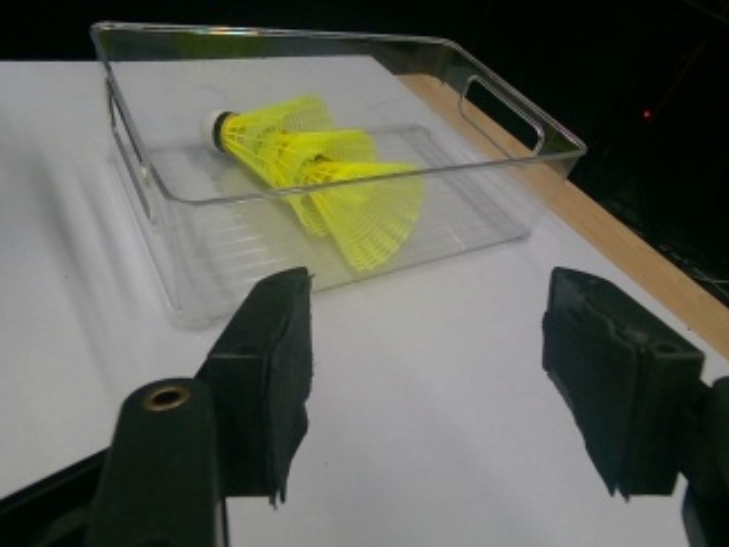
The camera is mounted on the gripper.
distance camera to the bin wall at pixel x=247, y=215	206 mm.
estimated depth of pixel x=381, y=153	395 mm.
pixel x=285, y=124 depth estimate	298 mm.
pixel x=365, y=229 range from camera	256 mm.
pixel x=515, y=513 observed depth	213 mm.
